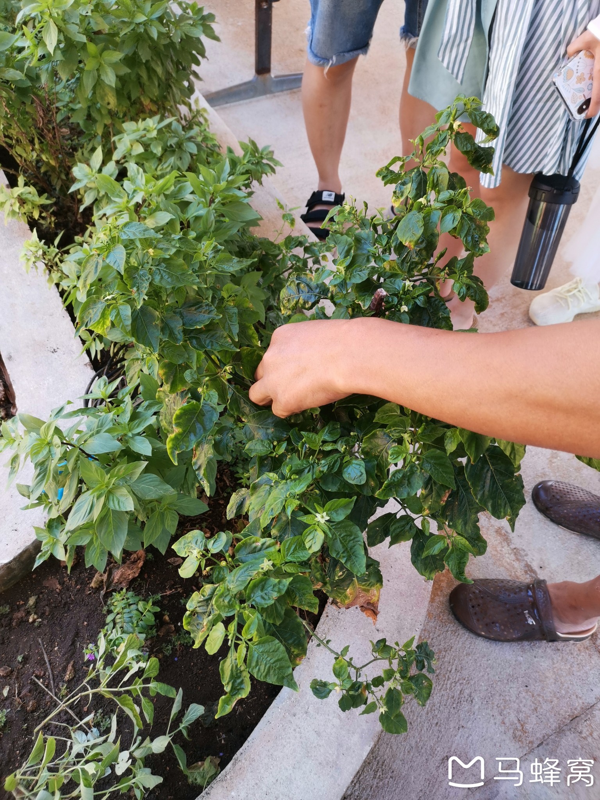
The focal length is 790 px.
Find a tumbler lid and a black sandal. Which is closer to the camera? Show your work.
Tumbler lid: at (554, 189), depth ≈ 135.2 cm
Black sandal: at (320, 211), depth ≈ 185.9 cm
Depths: 135.2 < 185.9
Closer: tumbler lid
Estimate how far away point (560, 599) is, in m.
1.34
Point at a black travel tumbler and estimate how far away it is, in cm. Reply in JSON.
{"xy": [543, 228], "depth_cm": 139.3}
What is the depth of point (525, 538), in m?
1.53
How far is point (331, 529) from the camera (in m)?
0.85
